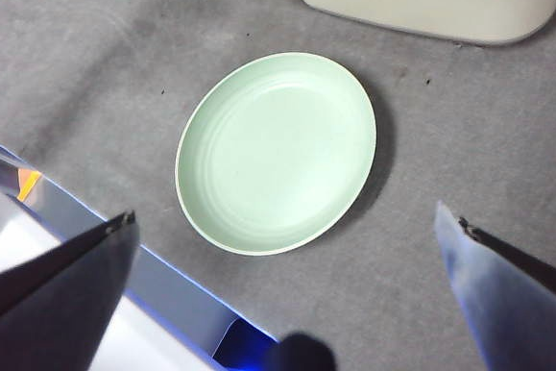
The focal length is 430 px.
Q1. How far off are the gripper fingertips from the plate at (277,151) (metres)? Tell me briefly.
A1. roughly 0.276m

